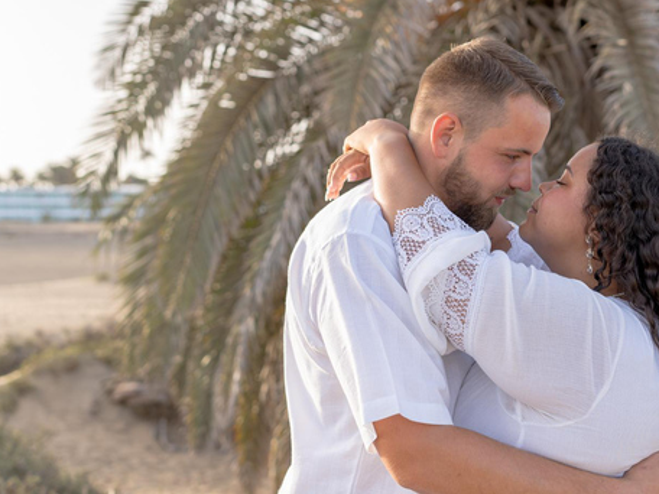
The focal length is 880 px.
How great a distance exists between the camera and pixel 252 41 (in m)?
5.45

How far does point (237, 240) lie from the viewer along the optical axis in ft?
19.2

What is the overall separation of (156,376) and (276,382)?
748 millimetres

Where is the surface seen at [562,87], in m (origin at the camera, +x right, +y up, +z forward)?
(1.45, 0.99, 5.38)

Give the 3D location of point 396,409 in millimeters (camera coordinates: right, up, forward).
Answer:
(114, -276, 1486)

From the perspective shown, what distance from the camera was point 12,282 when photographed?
32.6m

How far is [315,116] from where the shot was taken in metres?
5.40

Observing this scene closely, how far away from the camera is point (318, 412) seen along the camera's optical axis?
5.71 feet

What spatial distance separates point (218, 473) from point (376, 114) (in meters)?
6.20

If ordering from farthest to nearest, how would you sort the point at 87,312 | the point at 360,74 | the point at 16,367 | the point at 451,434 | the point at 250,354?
1. the point at 87,312
2. the point at 16,367
3. the point at 250,354
4. the point at 360,74
5. the point at 451,434

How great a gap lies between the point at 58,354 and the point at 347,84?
8.64 meters

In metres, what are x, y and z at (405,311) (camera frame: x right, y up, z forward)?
(0.14, -0.12, 1.58)

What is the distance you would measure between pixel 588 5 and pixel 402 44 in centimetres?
120

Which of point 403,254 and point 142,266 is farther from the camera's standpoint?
point 142,266

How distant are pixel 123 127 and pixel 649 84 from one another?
10.2 ft

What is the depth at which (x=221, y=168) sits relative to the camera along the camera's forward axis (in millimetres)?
5108

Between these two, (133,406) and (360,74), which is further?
(133,406)

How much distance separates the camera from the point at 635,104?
437 cm

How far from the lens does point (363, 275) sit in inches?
62.3

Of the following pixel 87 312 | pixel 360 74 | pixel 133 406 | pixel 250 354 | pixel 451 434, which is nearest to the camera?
pixel 451 434

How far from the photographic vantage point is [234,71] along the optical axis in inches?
211

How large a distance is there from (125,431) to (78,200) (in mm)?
5729
